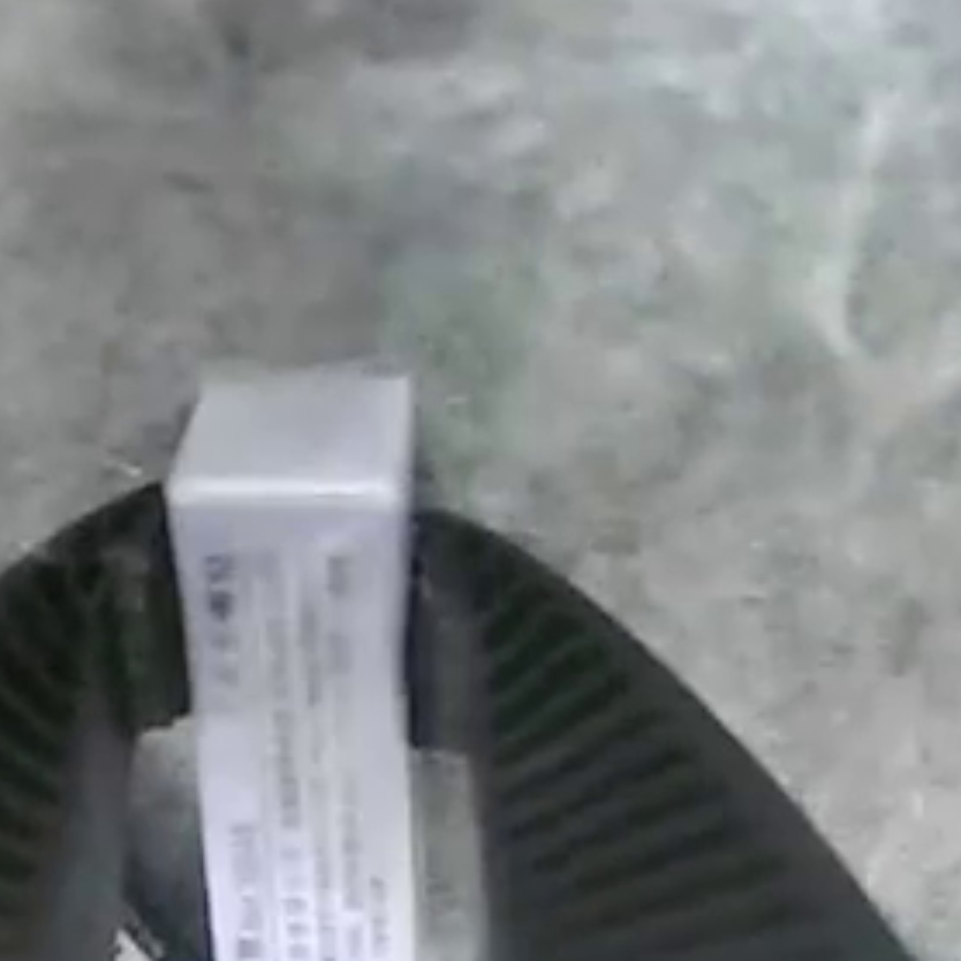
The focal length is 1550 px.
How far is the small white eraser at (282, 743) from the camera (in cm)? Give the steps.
Physical size ≈ 1.7 cm
Edge pixels: (196, 744), (407, 742)
Size in the image = √((407 − 196)² + (744 − 742)²) = 211 px
Depth = focal length × physical size ÷ size in the image = 1550 × 1.7 ÷ 211 = 12.5 cm
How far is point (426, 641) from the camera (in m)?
0.12
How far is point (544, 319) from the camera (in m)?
0.12
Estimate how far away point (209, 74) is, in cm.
11.1
